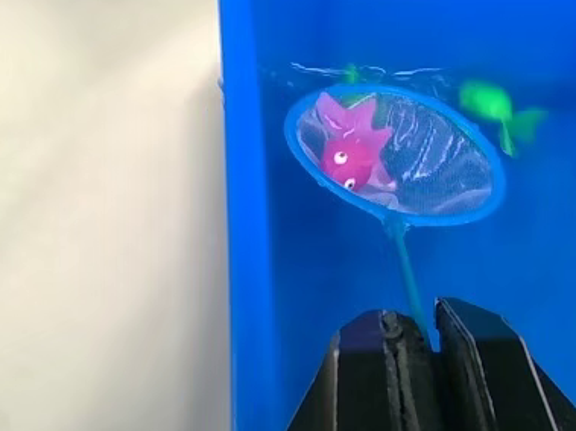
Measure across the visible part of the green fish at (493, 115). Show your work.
Actual size ≈ 3.6 cm
Edges: (459, 98), (532, 135)
Size in the image = √((532 - 459)² + (135 - 98)²) = 82 px
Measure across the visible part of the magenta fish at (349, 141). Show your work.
Actual size ≈ 2.1 cm
Edges: (326, 143), (388, 139)
Size in the image = √((388 - 326)² + (143 - 139)²) = 62 px
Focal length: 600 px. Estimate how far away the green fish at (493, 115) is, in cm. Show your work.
Depth = focal length · actual size / size in the image = 600 · 3.6 / 82 = 26.3 cm
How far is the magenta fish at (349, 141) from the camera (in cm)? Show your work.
Depth = focal length · actual size / size in the image = 600 · 2.1 / 62 = 20.3 cm
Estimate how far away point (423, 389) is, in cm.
7.0
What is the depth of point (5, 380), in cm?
19.3
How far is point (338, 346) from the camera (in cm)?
7.4
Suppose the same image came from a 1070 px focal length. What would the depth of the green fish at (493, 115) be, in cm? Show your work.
Depth = focal length · actual size / size in the image = 1070 · 3.6 / 82 = 47.0 cm
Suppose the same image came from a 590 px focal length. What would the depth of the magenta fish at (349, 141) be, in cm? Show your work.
Depth = focal length · actual size / size in the image = 590 · 2.1 / 62 = 20.0 cm
